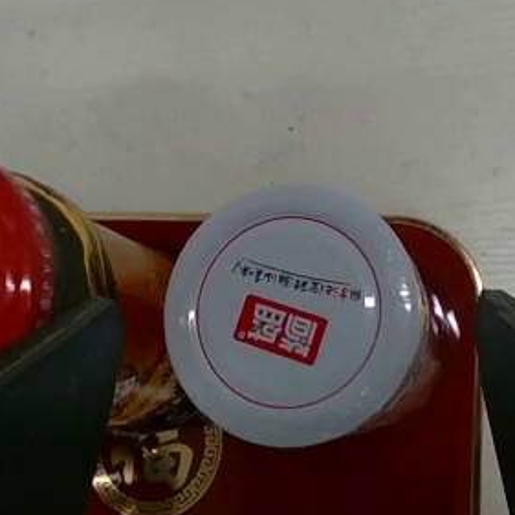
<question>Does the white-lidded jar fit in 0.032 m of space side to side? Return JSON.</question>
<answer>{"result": false}</answer>
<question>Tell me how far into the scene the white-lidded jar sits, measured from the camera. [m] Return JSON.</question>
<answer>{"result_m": 0.165}</answer>
